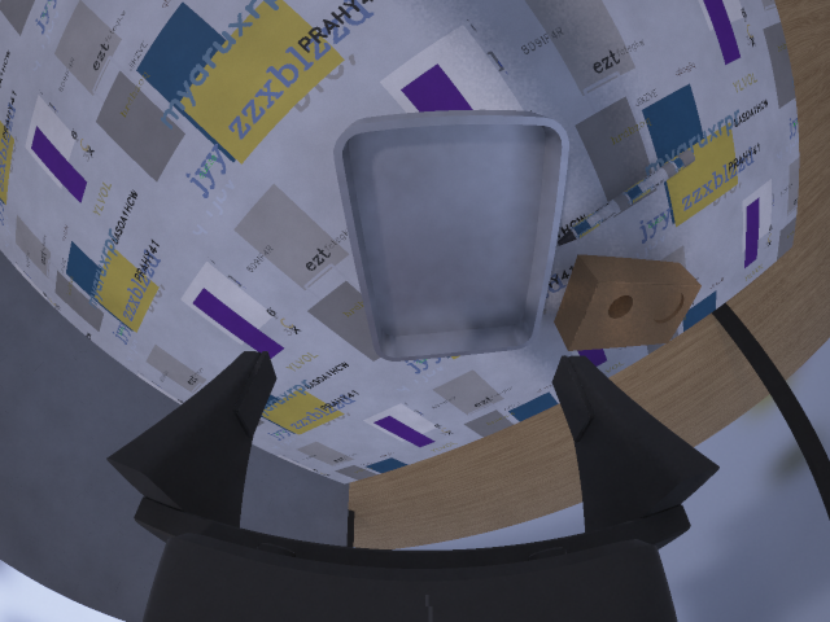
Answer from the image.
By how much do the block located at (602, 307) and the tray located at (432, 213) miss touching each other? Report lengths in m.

0.031 m.

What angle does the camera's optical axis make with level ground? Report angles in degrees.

49°.

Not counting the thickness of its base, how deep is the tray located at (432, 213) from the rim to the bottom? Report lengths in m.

0.025 m.

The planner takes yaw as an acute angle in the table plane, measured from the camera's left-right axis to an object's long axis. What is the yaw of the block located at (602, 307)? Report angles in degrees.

1°.

